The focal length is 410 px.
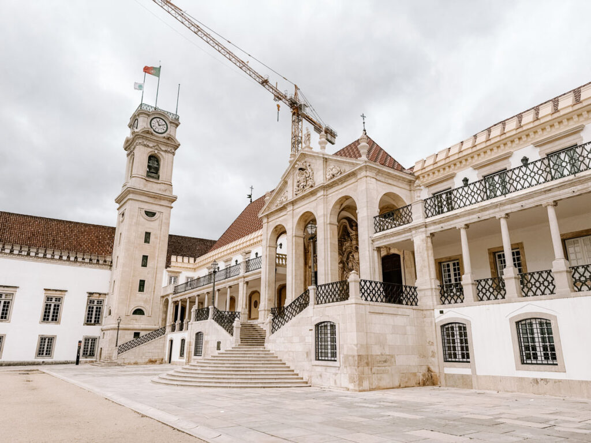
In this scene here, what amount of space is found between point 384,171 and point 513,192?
6.30 meters

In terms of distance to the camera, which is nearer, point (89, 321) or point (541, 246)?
point (541, 246)

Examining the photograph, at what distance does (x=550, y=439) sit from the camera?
571 cm

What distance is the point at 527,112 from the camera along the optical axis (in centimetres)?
1575

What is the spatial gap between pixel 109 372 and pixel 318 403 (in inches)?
627

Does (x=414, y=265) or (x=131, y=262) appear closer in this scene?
(x=414, y=265)

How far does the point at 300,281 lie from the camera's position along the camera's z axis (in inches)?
843

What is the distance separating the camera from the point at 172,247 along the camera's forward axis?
149ft

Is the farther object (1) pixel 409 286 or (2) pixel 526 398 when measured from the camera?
(1) pixel 409 286

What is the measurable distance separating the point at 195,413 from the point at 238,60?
147 ft

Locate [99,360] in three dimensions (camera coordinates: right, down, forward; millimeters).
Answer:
(-16599, 11758, 34344)

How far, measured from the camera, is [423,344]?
583 inches

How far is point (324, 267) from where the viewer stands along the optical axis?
1938cm

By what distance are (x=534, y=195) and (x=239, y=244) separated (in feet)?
79.1

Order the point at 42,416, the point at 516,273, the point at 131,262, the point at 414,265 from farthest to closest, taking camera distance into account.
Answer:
the point at 131,262 > the point at 414,265 > the point at 516,273 > the point at 42,416

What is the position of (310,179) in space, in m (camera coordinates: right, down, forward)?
(0.82, -2.26, 21.61)

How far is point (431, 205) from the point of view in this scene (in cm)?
1638

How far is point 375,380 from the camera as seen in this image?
1315 centimetres

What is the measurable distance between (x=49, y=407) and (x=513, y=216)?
48.3 feet

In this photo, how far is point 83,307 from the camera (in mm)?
36469

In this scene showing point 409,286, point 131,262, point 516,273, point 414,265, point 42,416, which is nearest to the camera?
point 42,416

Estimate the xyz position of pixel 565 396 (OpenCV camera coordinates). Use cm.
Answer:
(726, 471, 1091)

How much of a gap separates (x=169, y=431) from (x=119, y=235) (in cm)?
3481
